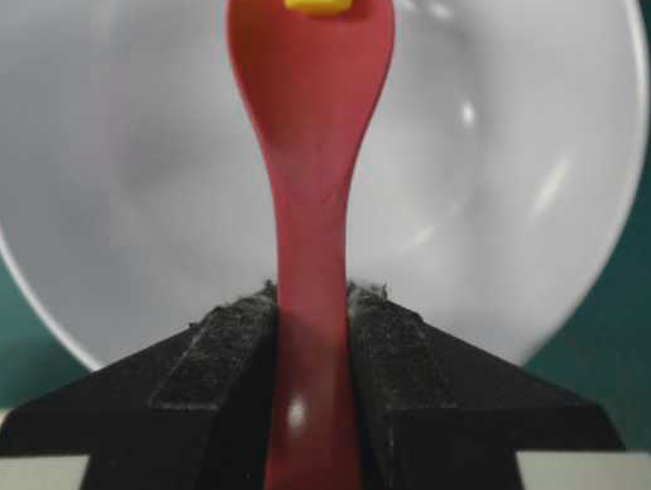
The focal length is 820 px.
How far is the spoon at (310,152) from me, looking through this camera in cm? Answer in a sentence.
=> The depth at the spoon at (310,152) is 16.4cm.
How far is point (48,226) from me, looking through this camera in cm? Answer in a sentence.
=> The depth at point (48,226) is 20.8cm.
How far is point (427,436) from me, looking through this camera in cm? Answer in a sentence.
=> The depth at point (427,436) is 8.8cm.
